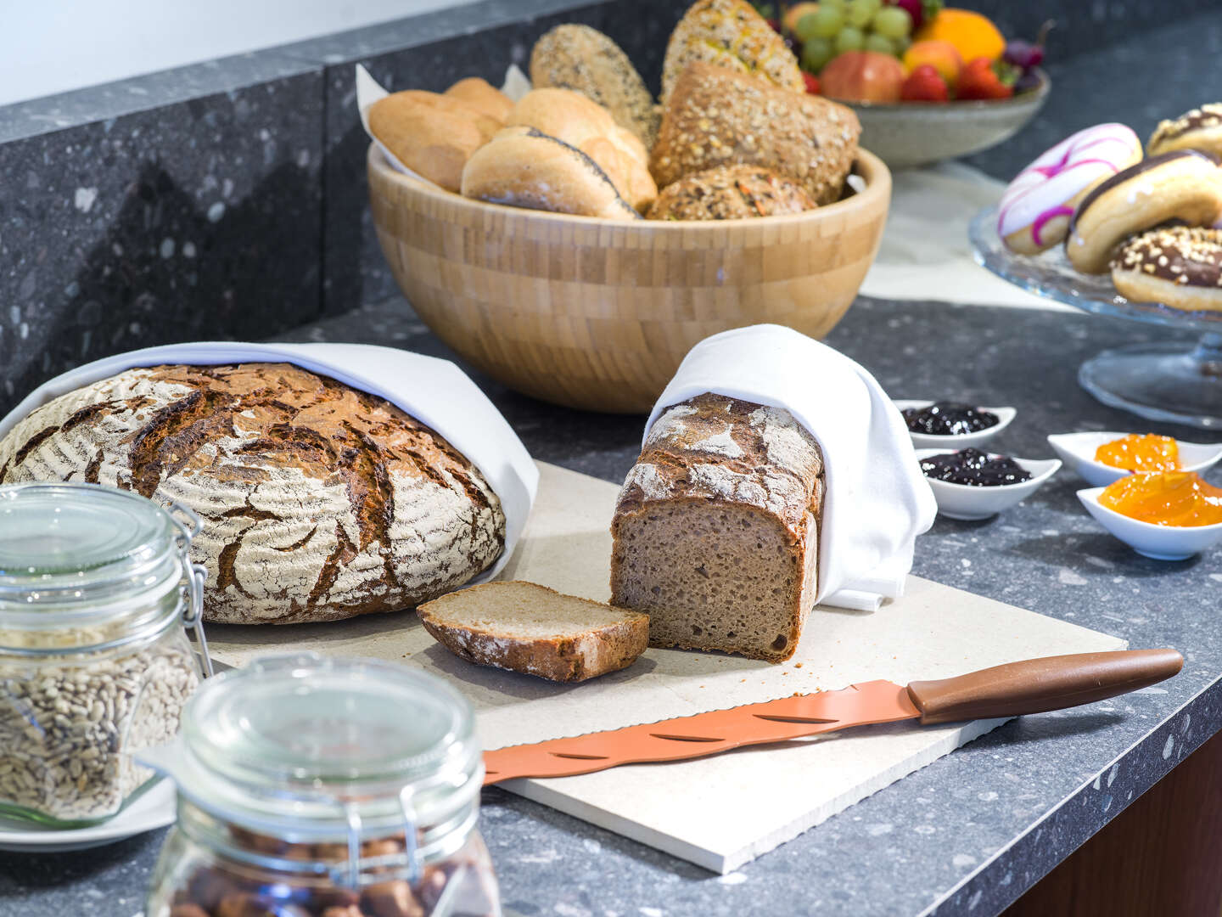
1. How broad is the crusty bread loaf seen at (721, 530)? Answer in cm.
It measures about 10.1 cm.
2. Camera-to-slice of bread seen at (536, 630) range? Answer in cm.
107.1 cm or so.
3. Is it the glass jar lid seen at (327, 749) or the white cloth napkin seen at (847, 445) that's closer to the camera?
The glass jar lid is in front.
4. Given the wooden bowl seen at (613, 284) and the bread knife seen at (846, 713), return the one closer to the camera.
The bread knife, by the look of it.
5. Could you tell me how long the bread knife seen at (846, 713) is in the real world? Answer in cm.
Approximately 33.2 cm.
